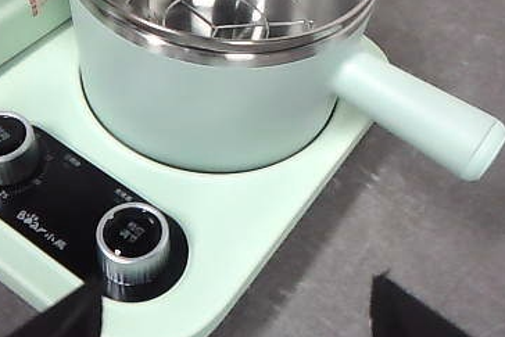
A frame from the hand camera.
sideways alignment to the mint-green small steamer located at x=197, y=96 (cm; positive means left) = 1.8
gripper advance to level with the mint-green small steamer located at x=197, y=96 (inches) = 6.8
